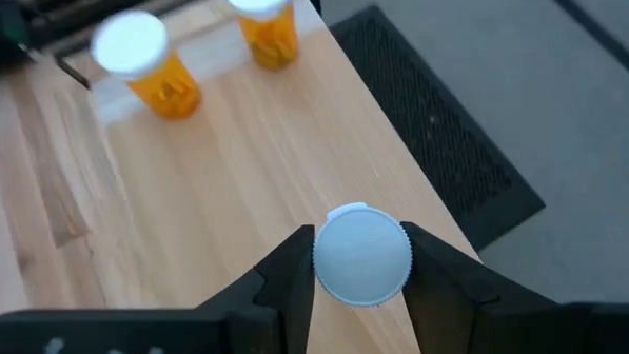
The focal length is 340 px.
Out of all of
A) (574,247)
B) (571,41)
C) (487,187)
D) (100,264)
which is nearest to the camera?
(100,264)

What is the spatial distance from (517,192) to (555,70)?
103.3 centimetres

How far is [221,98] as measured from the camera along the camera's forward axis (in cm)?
26.9

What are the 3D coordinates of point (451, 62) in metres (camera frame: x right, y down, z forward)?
(0.563, -0.470, 1.388)

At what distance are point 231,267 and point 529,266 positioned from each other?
1.209m

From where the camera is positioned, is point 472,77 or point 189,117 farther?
point 472,77

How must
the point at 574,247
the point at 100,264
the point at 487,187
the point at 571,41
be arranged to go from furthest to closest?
the point at 571,41 > the point at 574,247 > the point at 487,187 > the point at 100,264

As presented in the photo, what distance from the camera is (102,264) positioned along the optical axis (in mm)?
381

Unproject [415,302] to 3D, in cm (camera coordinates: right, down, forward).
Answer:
(2.6, 3.2, 8.7)

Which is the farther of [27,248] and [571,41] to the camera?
[571,41]

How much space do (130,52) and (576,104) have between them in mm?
1589

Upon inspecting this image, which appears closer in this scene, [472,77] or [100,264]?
[100,264]

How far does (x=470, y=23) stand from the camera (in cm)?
145.4

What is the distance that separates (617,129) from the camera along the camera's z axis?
49.34 inches

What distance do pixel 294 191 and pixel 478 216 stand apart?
0.514m

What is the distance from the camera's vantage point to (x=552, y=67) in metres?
1.359

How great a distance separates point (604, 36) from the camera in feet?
4.605

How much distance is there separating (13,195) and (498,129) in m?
1.387

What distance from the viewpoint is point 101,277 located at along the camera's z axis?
1.235 feet

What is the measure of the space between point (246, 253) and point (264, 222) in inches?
0.94

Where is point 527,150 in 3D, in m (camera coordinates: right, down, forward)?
(0.794, -0.100, 1.246)

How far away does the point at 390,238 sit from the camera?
0.090 m

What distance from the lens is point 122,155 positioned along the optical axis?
10.18 inches
